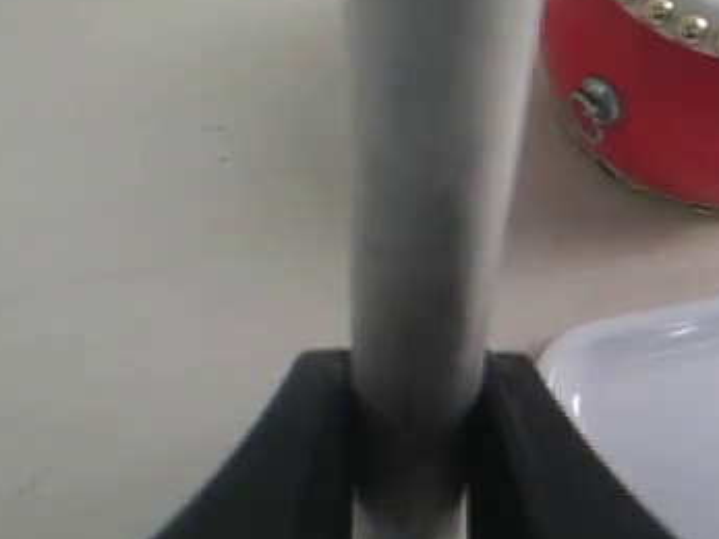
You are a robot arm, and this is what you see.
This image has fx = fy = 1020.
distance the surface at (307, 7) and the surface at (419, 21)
16.3 inches or so.
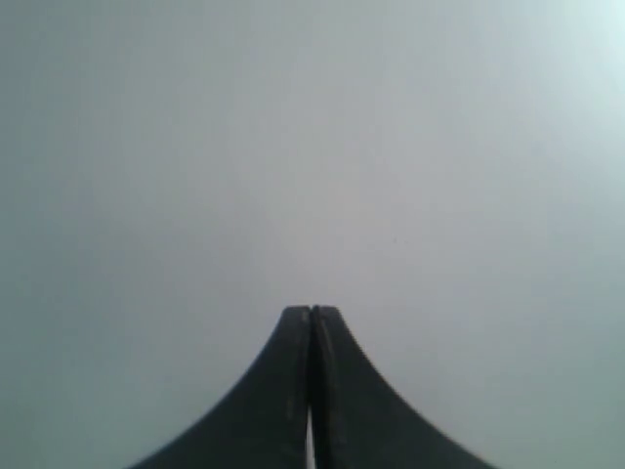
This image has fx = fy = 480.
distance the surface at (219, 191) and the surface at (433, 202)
6.5 inches or so.
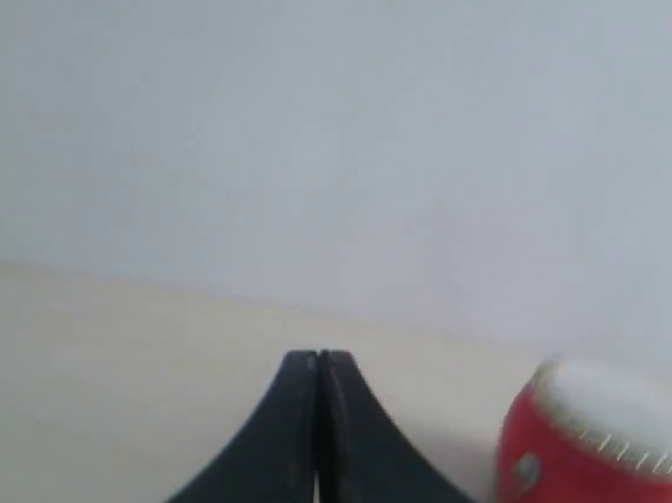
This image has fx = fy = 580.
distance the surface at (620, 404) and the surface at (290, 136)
16.8 inches or so.
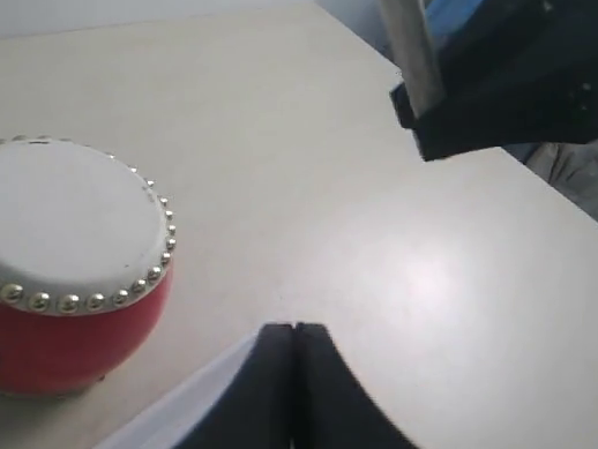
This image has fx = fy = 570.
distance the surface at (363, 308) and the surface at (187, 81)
13.5 inches or so.
